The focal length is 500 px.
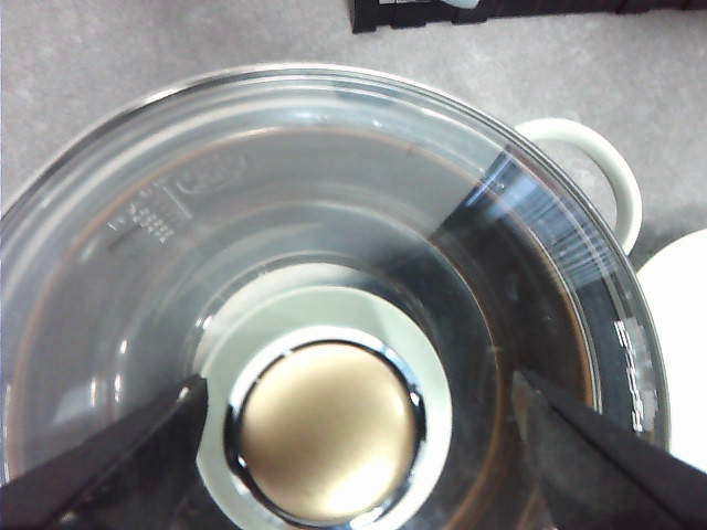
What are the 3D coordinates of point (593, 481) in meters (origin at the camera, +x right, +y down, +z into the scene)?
(0.039, 0.038, 0.088)

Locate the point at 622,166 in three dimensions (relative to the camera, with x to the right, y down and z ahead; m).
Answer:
(0.105, -0.041, 0.209)

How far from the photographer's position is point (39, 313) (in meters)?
0.177

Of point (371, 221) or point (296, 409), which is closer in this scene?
point (296, 409)

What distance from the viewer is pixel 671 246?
0.315m

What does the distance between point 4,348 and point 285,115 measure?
0.408 feet

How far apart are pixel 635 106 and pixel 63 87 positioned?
15.03 inches

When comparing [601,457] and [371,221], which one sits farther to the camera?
[371,221]

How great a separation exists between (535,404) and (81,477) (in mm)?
87

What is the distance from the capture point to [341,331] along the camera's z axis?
0.387 feet

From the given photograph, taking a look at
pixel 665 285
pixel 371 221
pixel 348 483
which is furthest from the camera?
pixel 665 285

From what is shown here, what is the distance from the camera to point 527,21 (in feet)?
1.177

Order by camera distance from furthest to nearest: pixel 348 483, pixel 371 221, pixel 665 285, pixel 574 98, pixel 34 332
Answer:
1. pixel 574 98
2. pixel 665 285
3. pixel 371 221
4. pixel 34 332
5. pixel 348 483

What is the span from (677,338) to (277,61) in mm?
321

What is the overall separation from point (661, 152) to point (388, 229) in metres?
0.222

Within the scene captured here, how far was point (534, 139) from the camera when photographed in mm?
211

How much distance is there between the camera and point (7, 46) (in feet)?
1.039

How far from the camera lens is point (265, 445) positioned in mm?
110

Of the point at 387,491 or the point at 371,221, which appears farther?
the point at 371,221

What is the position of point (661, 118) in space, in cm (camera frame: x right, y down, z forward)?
(20.7, -10.3, 35.7)

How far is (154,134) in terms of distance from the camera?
0.173m

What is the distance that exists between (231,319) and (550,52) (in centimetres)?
28.5

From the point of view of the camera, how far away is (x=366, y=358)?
0.379 ft
